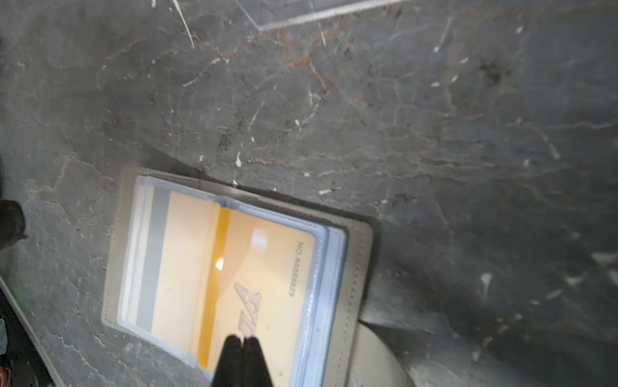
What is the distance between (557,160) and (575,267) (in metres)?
0.033

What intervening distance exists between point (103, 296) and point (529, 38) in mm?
286

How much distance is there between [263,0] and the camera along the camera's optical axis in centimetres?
16.2

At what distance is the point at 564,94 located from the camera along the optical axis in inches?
4.77

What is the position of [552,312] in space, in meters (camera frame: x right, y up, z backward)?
(0.079, -0.037, -0.124)

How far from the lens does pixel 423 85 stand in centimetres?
13.6

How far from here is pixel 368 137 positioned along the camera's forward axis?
0.144 metres

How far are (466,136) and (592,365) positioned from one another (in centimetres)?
7.8

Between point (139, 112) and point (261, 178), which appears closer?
point (261, 178)

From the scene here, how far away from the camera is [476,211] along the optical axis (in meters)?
0.130

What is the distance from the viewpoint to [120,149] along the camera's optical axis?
20.9cm

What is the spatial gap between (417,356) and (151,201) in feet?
0.538

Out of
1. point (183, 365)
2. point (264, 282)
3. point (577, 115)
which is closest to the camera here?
point (577, 115)

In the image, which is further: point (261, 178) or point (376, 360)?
point (261, 178)

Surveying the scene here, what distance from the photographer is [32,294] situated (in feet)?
0.861

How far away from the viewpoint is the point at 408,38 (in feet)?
0.450

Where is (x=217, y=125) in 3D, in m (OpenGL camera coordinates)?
(-0.056, 0.038, -0.174)

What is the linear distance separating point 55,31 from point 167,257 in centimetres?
25.9

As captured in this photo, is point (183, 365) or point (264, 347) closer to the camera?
point (264, 347)

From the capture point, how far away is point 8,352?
0.856 ft

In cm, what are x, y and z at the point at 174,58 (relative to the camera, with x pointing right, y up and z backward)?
(-9.2, 8.6, -18.7)

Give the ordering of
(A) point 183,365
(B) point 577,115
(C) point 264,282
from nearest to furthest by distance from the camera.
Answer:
(B) point 577,115, (C) point 264,282, (A) point 183,365

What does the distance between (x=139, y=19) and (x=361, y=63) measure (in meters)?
0.173
